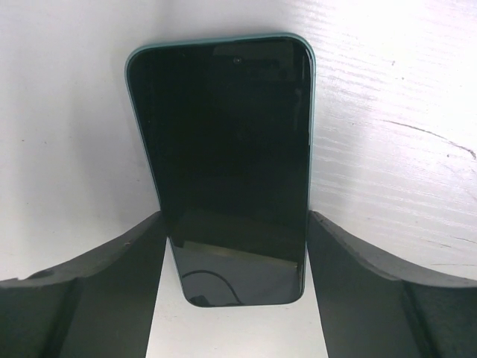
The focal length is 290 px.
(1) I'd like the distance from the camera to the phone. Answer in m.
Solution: roughly 0.116 m
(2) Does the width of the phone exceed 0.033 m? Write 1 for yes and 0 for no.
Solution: 1
